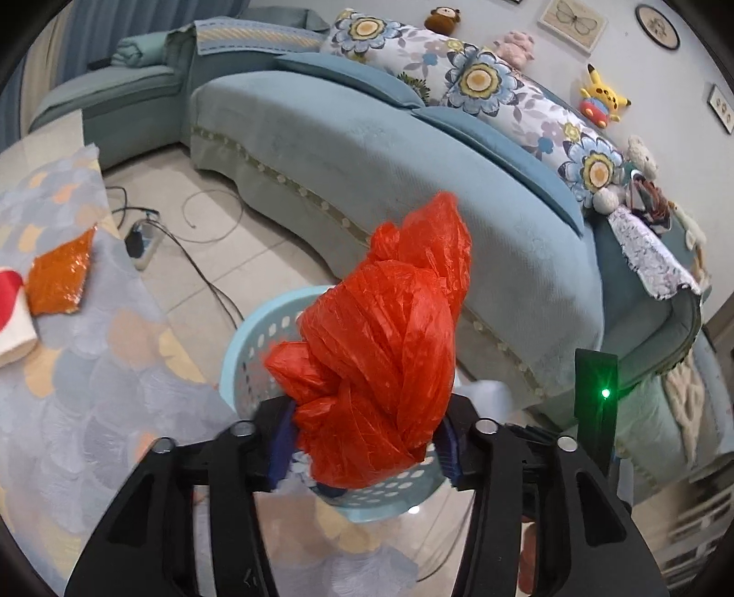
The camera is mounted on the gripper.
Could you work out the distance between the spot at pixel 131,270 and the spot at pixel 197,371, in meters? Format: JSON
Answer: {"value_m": 0.122}
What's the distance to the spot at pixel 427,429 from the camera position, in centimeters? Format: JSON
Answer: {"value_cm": 7.9}
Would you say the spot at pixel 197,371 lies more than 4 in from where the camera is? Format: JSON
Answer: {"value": true}
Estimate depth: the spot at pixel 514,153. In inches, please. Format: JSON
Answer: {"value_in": 27.4}
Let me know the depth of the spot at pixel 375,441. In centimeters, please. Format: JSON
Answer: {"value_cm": 8.2}
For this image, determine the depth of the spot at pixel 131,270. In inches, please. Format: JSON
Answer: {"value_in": 7.4}
